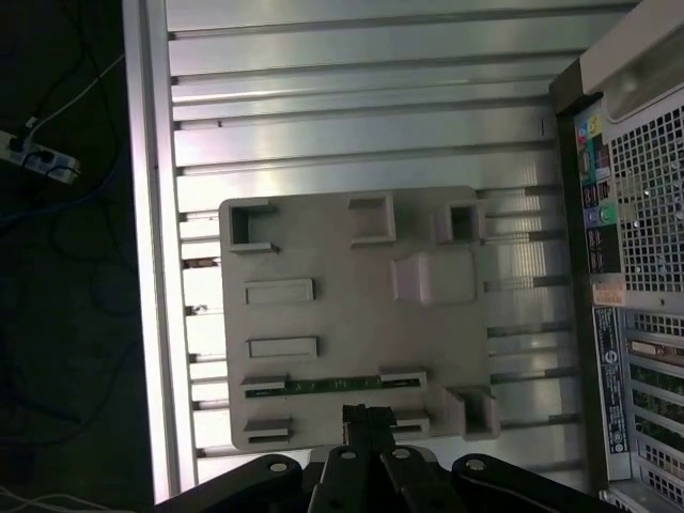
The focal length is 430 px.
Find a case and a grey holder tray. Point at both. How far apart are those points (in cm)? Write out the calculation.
Case: pixel (641, 214), depth ≈ 28.7 cm
Grey holder tray: pixel (342, 310), depth ≈ 35.0 cm
Offset across the image ≈ 21.7 cm
Depth offset = 35.0 - 28.7 = 6.3 cm
Distance = √(offset across the image² + depth offset²) = √(21.7² + 6.3²) = 22.6 cm
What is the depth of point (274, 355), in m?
0.339
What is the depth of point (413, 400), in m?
0.349
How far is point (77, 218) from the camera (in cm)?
116.3
